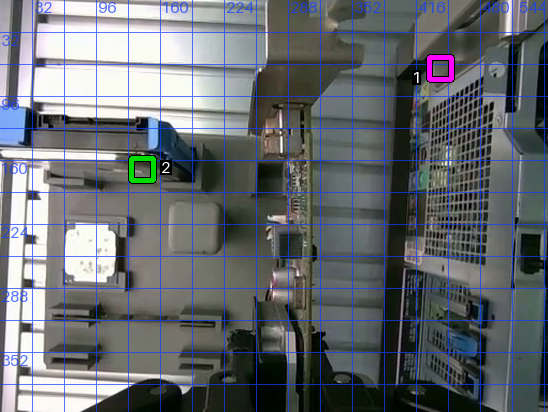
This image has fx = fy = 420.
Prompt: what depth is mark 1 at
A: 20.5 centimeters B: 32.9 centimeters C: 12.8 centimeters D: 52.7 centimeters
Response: B

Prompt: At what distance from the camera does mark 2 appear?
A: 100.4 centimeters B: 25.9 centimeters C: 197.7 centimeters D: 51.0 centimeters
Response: B

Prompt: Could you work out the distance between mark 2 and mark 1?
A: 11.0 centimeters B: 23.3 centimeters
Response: B

